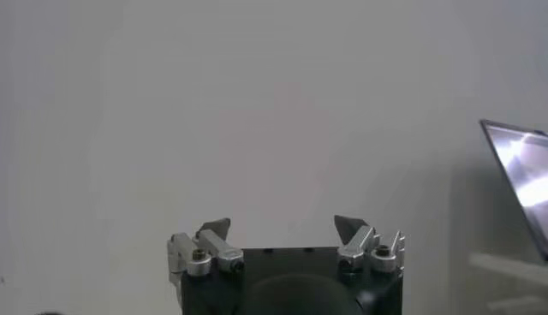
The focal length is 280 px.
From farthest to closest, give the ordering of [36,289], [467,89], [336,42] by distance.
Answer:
[467,89], [336,42], [36,289]

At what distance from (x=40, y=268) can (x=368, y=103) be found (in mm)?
597

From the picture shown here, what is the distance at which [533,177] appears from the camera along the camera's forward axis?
1.541 feet

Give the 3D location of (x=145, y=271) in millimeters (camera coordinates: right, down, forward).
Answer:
(-201, 169, 433)

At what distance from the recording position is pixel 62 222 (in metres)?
0.416

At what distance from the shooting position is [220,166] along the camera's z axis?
18.37 inches

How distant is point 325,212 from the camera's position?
1.624 ft

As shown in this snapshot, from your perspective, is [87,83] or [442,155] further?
[442,155]

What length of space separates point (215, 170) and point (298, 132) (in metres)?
0.158

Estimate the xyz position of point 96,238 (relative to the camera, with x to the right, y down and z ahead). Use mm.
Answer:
(-273, 115, 424)

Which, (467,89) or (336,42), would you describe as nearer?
(336,42)

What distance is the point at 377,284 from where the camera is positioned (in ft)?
0.433

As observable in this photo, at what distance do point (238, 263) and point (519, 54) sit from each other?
0.799 m

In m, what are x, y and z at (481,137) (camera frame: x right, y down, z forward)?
(0.427, -0.053, 0.580)

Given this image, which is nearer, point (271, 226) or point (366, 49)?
point (271, 226)

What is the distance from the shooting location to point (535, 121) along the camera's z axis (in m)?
0.615

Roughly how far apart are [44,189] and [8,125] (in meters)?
0.103

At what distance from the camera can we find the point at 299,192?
1.605 feet

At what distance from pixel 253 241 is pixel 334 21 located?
42.7 cm

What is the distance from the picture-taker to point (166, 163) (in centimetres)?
45.0

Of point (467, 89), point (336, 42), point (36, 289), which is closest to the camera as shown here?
point (36, 289)

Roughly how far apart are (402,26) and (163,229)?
59.1cm

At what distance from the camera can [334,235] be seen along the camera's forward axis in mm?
494
